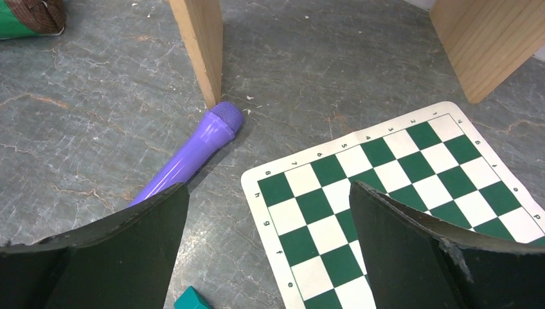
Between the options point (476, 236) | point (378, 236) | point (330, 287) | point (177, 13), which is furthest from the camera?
point (330, 287)

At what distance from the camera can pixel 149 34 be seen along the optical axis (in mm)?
482

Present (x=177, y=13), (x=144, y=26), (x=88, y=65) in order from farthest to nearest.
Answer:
(x=144, y=26) → (x=88, y=65) → (x=177, y=13)

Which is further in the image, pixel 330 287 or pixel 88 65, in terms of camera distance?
pixel 88 65

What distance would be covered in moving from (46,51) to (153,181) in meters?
0.35

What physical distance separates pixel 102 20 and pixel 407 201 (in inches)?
23.02

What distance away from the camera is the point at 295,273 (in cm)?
31.0

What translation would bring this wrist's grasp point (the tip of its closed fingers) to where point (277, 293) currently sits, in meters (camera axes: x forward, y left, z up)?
(0.153, -0.008, -0.133)

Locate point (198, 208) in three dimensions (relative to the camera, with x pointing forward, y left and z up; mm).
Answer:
(345, 91, -66)

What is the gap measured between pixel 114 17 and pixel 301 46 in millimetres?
348

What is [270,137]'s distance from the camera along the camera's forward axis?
15.30 inches

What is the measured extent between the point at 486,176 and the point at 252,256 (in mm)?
318

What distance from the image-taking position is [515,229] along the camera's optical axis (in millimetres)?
329

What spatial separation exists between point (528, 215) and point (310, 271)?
10.88 inches

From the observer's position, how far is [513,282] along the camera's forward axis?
5.2cm

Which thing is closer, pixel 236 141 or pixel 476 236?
pixel 476 236

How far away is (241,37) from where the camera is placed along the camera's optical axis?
18.71 inches

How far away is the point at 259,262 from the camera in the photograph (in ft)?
1.04

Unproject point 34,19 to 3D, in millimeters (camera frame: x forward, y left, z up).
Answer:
(441, 380, 218)

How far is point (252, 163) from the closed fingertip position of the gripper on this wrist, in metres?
0.22

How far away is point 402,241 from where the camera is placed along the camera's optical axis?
90 mm

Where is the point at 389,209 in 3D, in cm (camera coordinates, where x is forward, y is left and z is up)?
(10.1, -4.3, -2.0)

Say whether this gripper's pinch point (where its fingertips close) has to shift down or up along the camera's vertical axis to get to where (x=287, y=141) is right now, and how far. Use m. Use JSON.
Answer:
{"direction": "up", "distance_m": 0.037}

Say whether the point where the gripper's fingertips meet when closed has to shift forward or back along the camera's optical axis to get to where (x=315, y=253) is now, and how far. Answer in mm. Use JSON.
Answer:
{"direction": "forward", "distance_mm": 170}

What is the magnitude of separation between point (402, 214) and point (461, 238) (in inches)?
0.89

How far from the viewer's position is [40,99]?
42.3cm

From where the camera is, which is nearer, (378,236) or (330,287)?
(378,236)
